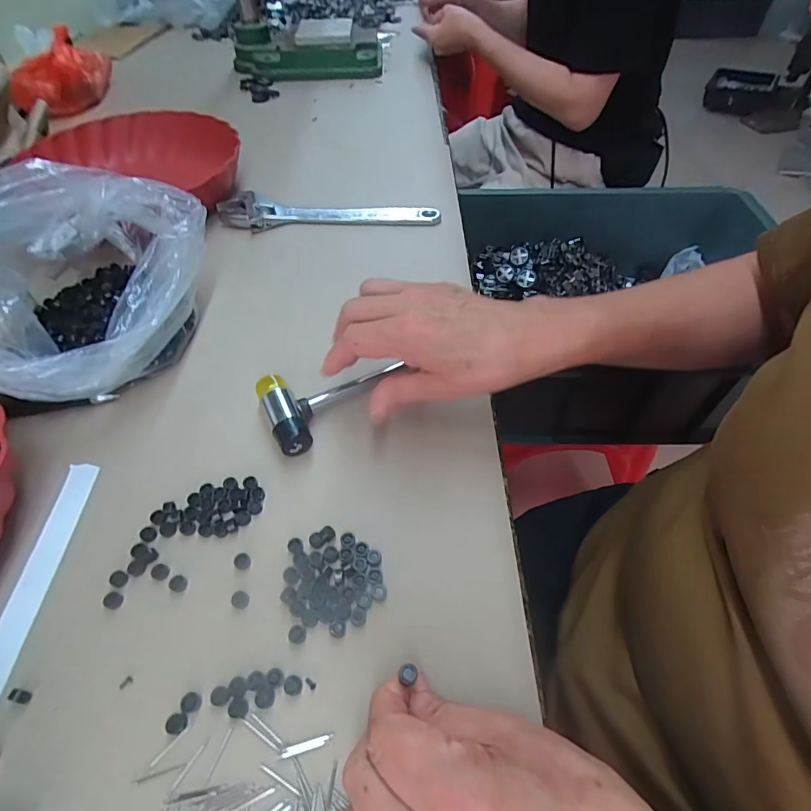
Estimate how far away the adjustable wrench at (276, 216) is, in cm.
50.9
